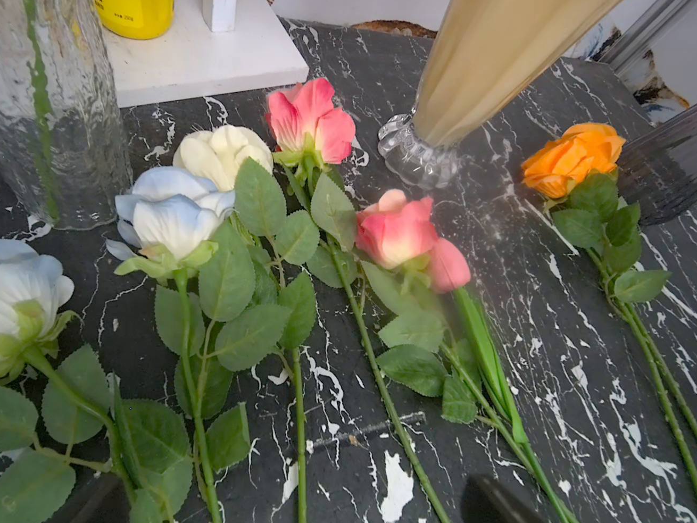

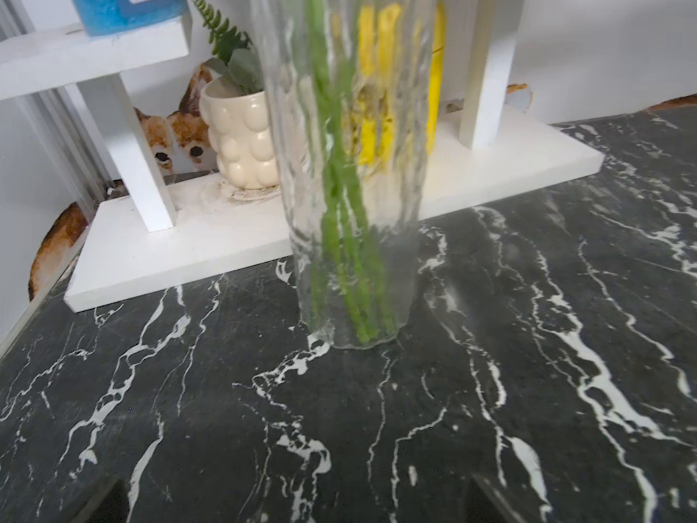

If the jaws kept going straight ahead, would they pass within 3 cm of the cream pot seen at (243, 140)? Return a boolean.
False
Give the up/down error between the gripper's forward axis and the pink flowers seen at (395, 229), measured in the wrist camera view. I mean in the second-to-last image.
For the arm to point straight at the pink flowers seen at (395, 229), its up/down shift in the gripper's own frame is 0.4 cm up.
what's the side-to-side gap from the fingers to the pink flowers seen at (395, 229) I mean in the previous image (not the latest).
Relative to the jaws, the side-to-side position of the pink flowers seen at (395, 229) is 7.5 cm right.
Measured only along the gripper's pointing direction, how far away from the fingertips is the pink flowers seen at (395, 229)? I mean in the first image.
The approach depth from the fingertips to the pink flowers seen at (395, 229) is about 20.5 cm.
